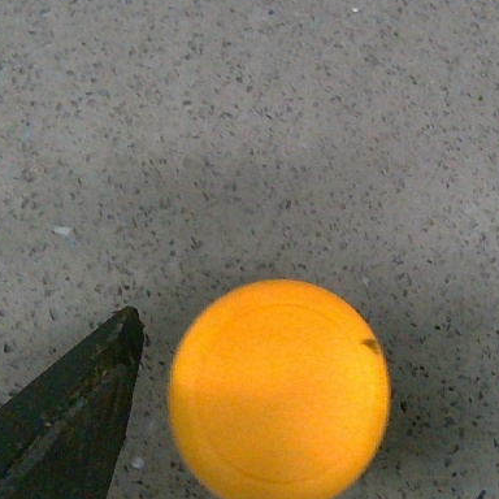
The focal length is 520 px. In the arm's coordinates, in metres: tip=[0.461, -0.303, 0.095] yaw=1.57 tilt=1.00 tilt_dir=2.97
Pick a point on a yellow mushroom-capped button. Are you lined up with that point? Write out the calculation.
Yellow mushroom-capped button: pixel (280, 395)
Going straight down, the gripper lands at: (349, 315)
Error right in the image ≈ -0.016 m
Error up in the image ≈ -0.017 m
Image right, in the arm's axes = (cos(yaw), sin(yaw)) = (cos(1.57), sin(1.57)) = (0.001, 1.000)
Image up, in the arm's axes = (-sin(yaw), cos(yaw)) = (-1.000, 0.001)
Move = error right · image right + error up · image up = -0.016 · (0.001, 1.000) + (-0.017) · (-1.000, 0.001) = (0.017, -0.016) m
Goal = tip + move = (0.461, -0.303) + (0.017, -0.016) = (0.478, -0.319) m
Length of the move = √(0.017² + (-0.016)²) = 0.023 m
Lined up (within 0.02 m)? 0.023 ≥ 0.02, so no
